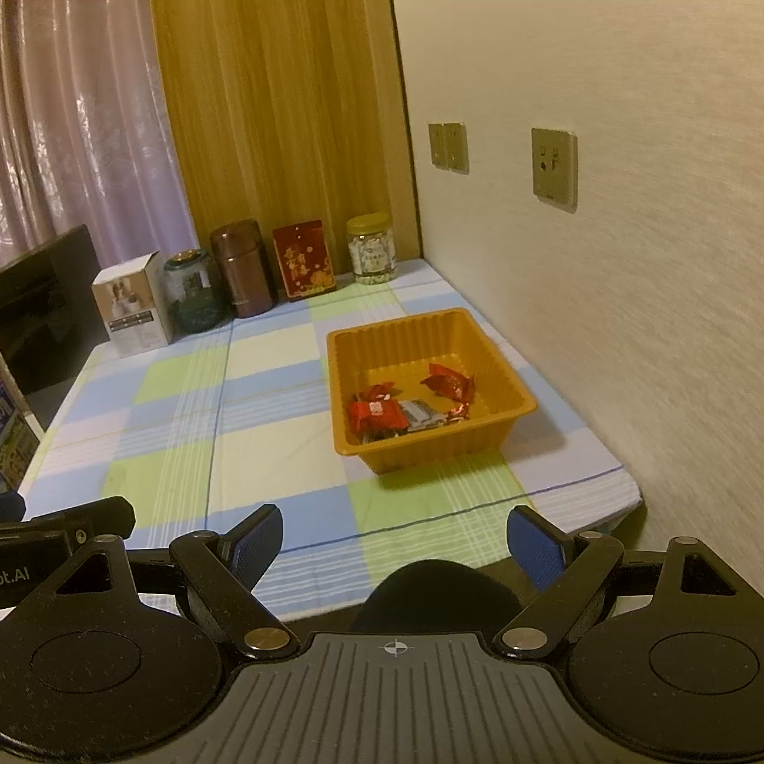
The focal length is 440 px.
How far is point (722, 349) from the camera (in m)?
0.274
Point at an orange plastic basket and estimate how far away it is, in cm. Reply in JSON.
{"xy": [397, 351], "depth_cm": 65.8}
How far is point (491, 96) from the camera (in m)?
0.485
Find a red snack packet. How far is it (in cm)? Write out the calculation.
Position in the image: (443, 380)
Edges: (430, 376), (473, 393)
Apparent size = sqrt((473 - 430)**2 + (393 - 376)**2) = 46 px
Actual size ~ 6.1 cm
Distance = focal length * actual size / apparent size = 440 * 6.1 / 46 = 58.3 cm
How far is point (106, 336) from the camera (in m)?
1.054
